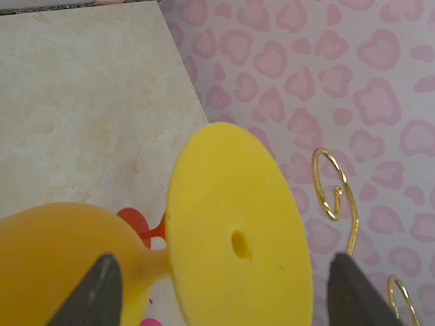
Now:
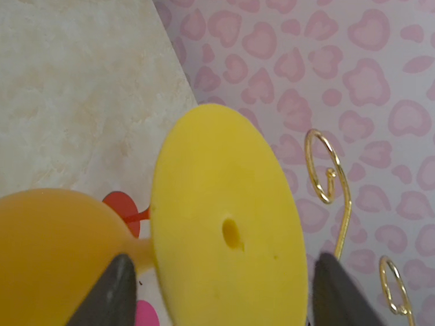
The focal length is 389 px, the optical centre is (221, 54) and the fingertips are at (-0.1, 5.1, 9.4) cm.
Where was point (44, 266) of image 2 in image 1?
[67, 273]
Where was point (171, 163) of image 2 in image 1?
[183, 176]
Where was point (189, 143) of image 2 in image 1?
[201, 158]
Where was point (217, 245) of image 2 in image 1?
[226, 254]
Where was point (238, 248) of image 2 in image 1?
[247, 258]
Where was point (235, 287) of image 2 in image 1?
[246, 294]
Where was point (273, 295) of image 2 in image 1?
[279, 303]
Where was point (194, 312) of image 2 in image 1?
[203, 314]
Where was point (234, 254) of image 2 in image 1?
[243, 263]
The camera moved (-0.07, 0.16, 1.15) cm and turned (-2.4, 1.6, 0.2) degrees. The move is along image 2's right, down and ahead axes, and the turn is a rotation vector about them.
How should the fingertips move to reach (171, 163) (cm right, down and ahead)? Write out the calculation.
Match in image 1: (183, 176)
Lens distortion: small
With the camera's turn undone = (183, 176) rotated by (2.4, -1.6, -0.2) degrees = (173, 159)
Parallax in y = 159 - 163 = -4 px, too small to triangulate
Estimated depth ≈ 10.9 cm
Right of the camera ≈ -1.4 cm
Down from the camera ≈ 2.8 cm
Offset = (right, down, depth) - fingertips = (-1.4, 2.8, 10.9) - (-0.1, 5.1, 9.4) = (-1.3, -2.3, 1.5) cm
Would closing now pinch that exact spot? no
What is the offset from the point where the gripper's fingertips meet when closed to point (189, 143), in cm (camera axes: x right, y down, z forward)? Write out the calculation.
Match in image 1: (201, 158)
Lens distortion: small
With the camera's turn undone = (201, 158) rotated by (2.4, -1.6, -0.2) degrees = (191, 141)
Parallax in x = 191 - 189 = 2 px, too small to triangulate
Estimated depth ≈ 11.8 cm
Right of the camera ≈ -1.0 cm
Down from the camera ≈ 2.5 cm
Offset = (right, down, depth) - fingertips = (-1.0, 2.5, 11.8) - (-0.1, 5.1, 9.4) = (-0.9, -2.6, 2.4) cm
Would closing now pinch that exact spot? no
